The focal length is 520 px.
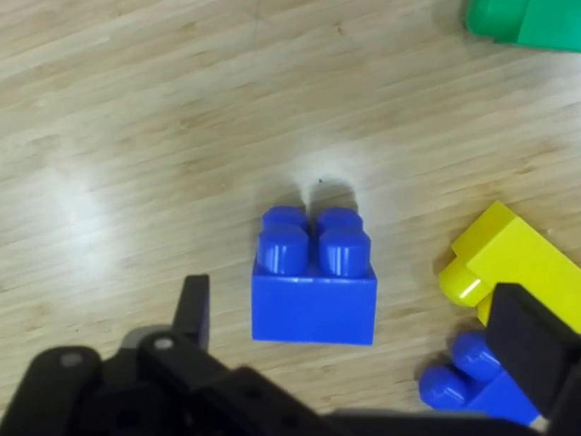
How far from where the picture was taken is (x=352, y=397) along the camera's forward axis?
0.353 metres

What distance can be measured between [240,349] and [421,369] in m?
0.121

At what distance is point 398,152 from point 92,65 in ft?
0.589

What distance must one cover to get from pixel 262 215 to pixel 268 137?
0.047m

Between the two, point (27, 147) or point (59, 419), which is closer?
point (59, 419)

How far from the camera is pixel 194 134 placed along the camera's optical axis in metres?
0.299

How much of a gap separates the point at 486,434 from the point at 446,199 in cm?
22.7

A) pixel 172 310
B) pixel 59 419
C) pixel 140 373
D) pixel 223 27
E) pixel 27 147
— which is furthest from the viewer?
pixel 172 310

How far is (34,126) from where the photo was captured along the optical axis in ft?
0.982

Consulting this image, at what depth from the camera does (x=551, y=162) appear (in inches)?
11.80

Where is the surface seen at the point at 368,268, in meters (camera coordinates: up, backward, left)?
(-0.025, -0.263, -0.039)

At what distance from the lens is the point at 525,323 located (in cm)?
14.3

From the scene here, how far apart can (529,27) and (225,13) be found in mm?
149

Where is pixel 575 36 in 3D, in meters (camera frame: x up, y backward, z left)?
(0.083, -0.248, -0.130)

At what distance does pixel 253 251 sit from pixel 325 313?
0.255 ft

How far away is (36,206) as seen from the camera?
316 millimetres

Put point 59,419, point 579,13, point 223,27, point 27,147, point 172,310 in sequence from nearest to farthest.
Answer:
point 59,419
point 579,13
point 223,27
point 27,147
point 172,310

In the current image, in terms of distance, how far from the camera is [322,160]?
0.302 m

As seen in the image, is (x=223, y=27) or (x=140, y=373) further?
(x=223, y=27)

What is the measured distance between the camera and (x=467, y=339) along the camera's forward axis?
0.321 m

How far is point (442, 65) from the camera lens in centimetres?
28.3

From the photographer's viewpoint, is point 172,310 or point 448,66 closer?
point 448,66

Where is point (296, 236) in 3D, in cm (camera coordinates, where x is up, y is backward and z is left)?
(-0.9, -25.7, -0.3)
